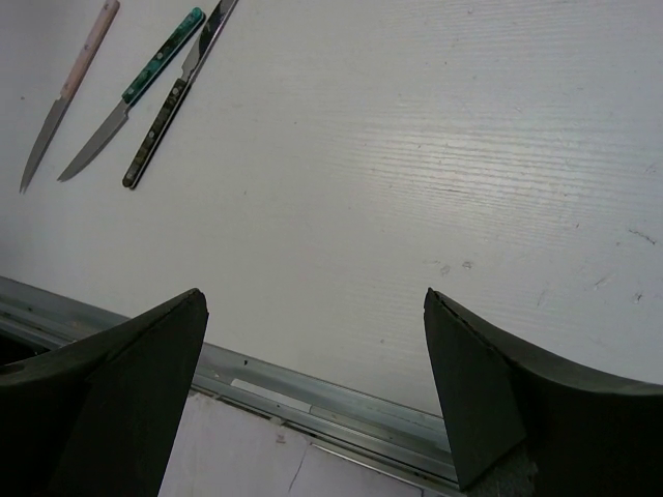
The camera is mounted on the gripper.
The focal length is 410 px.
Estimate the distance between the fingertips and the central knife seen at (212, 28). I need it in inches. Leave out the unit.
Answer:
12.8
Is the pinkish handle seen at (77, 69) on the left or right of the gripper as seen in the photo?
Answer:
left
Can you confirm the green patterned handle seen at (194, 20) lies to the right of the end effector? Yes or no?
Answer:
no
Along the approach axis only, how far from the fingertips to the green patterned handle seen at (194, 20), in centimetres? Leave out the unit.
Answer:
31.6
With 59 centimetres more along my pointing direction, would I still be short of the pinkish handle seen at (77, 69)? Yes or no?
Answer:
no
